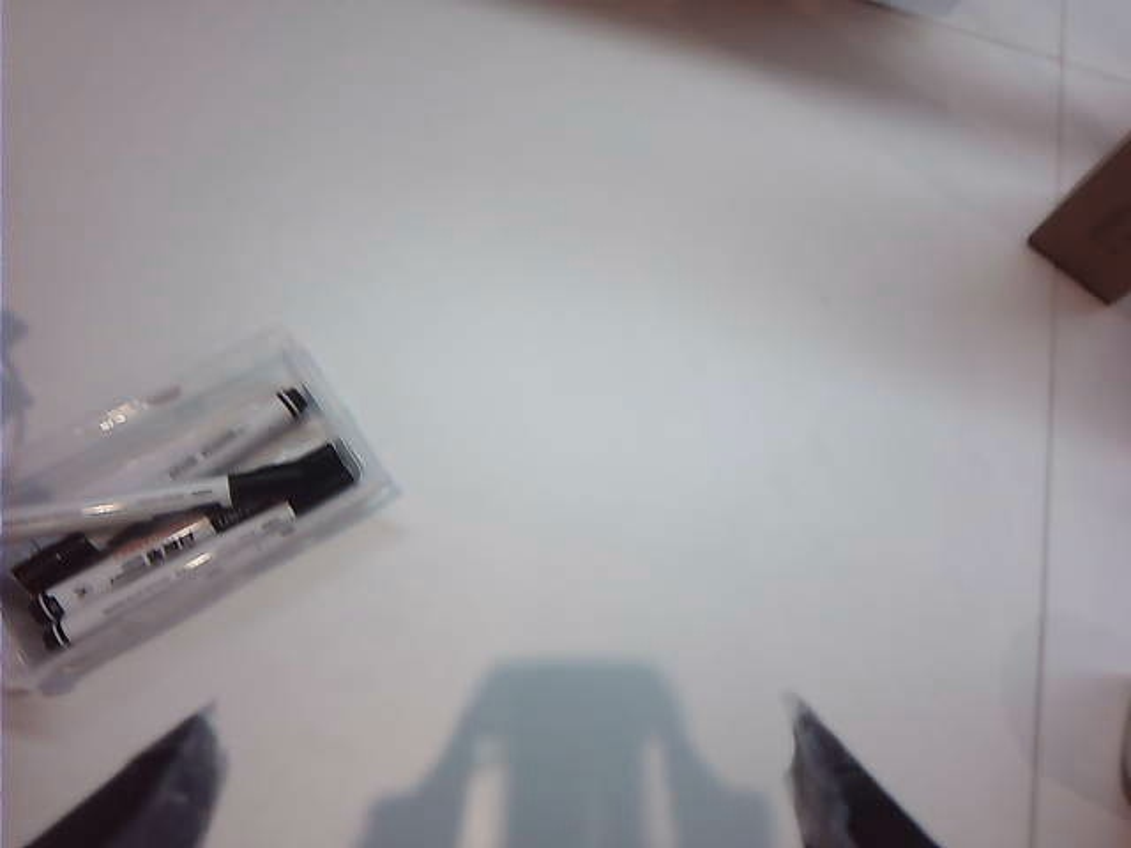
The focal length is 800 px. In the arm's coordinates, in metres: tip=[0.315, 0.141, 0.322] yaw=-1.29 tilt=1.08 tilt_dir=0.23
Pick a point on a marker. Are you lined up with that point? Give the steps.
Marker: at (276, 522)
Spot straight below the gripper: (491, 843)
Offset right in the image ≈ -0.111 m
Offset up in the image ≈ 0.130 m
Image right, in the arm's axes = (cos(yaw), sin(yaw)) = (cos(-1.29), sin(-1.29)) = (0.277, -0.961)
Image up, in the arm's axes = (-sin(yaw), cos(yaw)) = (0.961, 0.277)
Move = offset right × image right + offset up × image up = -0.111 × (0.277, -0.961) + 0.130 × (0.961, 0.277) = (0.094, 0.143) m
Target = tip + move = (0.315, 0.141) + (0.094, 0.143) = (0.409, 0.284) m
Distance to move = √(0.094² + 0.143²) = 0.171 m
Lined up (within 0.02 m)? 0.171 ≥ 0.02, so no
